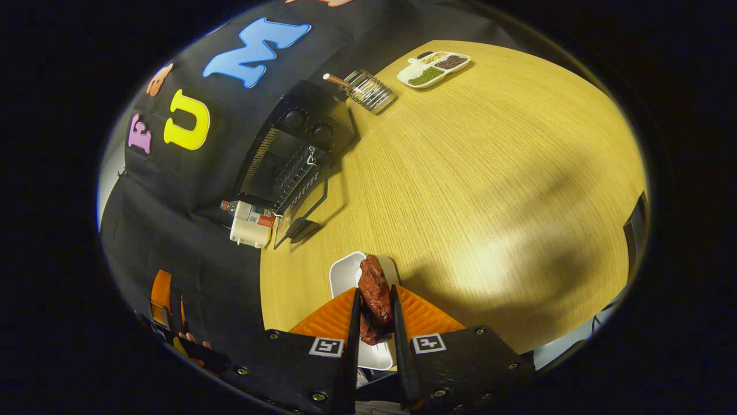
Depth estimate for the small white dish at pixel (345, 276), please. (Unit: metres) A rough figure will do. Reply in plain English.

Maybe 0.21 metres.

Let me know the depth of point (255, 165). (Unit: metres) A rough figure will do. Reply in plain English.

Close to 0.37 metres.

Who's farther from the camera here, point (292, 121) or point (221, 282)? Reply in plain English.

Point (221, 282) is farther.

